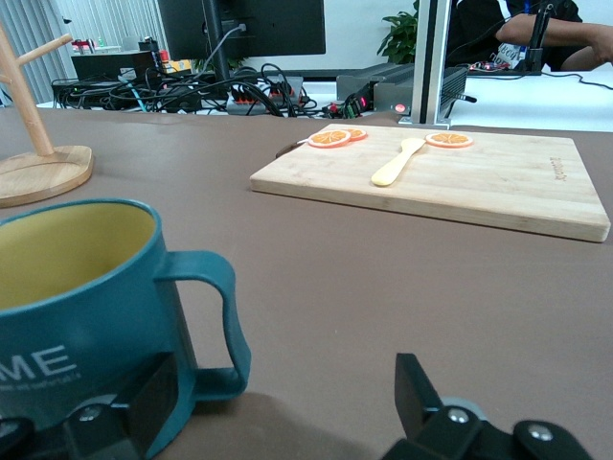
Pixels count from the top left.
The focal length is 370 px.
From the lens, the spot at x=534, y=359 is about 19.7cm away.
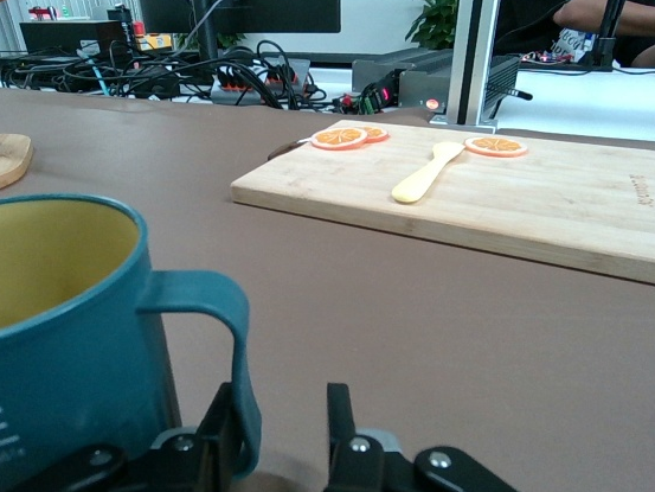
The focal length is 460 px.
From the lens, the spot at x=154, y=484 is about 10.0cm away.
